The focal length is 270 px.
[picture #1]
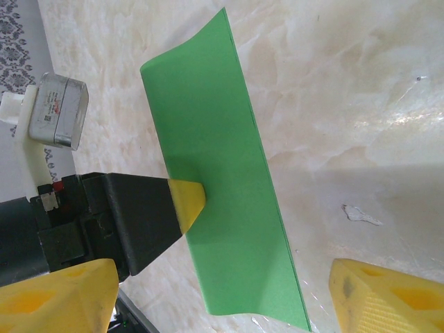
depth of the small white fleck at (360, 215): 12 cm
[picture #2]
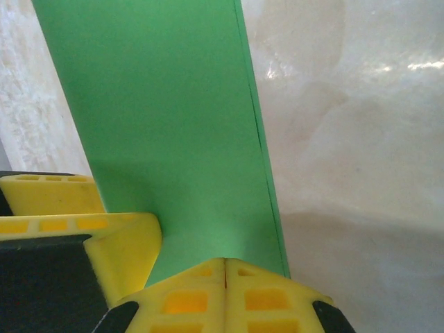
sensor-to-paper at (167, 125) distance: 10 cm
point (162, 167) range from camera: 11 cm
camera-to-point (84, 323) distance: 8 cm
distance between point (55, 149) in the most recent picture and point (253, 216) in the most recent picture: 23 cm
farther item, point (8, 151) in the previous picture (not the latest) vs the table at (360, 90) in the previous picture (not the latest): Point (8, 151) in the previous picture (not the latest)
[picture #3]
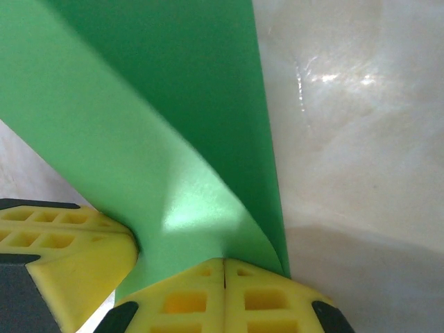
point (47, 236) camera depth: 11 cm
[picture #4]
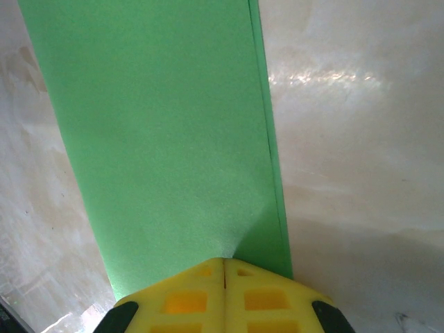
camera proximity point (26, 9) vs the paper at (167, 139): The paper at (167, 139)
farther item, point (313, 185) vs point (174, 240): Point (174, 240)
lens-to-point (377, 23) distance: 5 cm
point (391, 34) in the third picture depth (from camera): 5 cm
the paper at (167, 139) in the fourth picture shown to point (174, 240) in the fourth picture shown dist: 4 cm
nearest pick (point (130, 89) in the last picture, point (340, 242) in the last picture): Point (340, 242) in the last picture
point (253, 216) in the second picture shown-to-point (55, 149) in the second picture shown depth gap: 16 cm
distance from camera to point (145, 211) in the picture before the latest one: 10 cm
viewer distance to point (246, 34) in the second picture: 7 cm
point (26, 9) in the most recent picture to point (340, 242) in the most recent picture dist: 15 cm
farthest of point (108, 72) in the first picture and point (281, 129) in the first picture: Point (108, 72) in the first picture
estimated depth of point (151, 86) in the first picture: 25 cm
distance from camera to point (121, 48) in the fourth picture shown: 9 cm
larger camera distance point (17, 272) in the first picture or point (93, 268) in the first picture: Point (17, 272) in the first picture
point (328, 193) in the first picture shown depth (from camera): 13 cm
